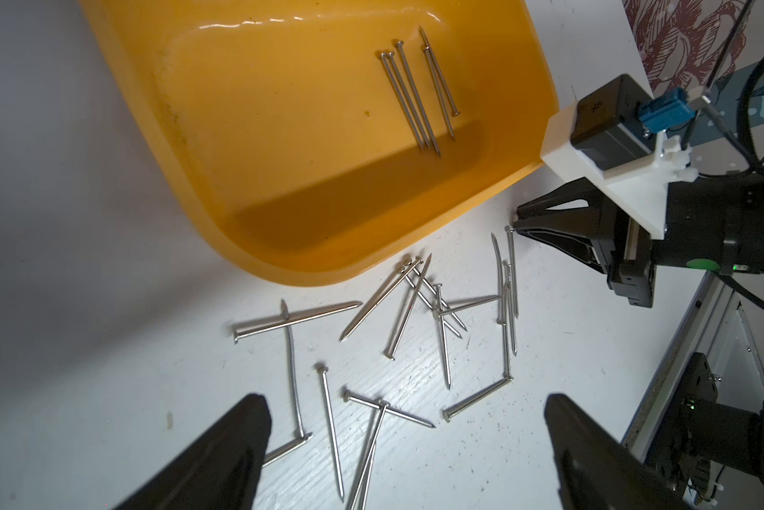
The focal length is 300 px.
The camera is separated from the nail located at <321, 370> by 17.8 cm.
The off-center distance of the nail located at <321, 370> from the gripper centerline is 5.3 cm left.
